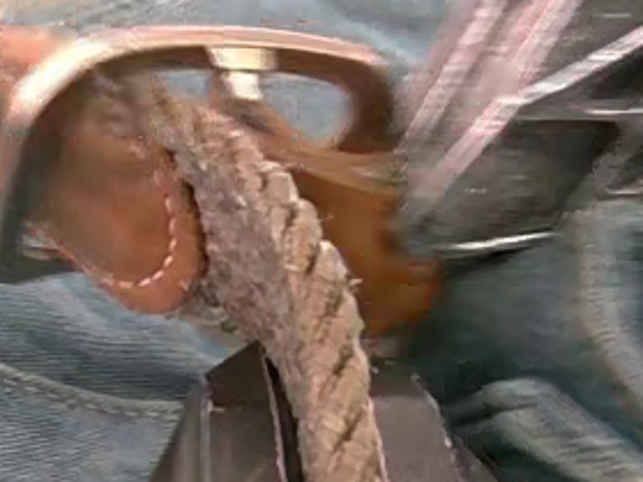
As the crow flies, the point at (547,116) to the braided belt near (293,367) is 3.5 centimetres.
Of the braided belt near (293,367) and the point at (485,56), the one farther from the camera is the point at (485,56).
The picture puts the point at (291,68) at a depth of 9.8 centimetres.
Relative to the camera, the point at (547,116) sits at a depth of 8.9 centimetres.
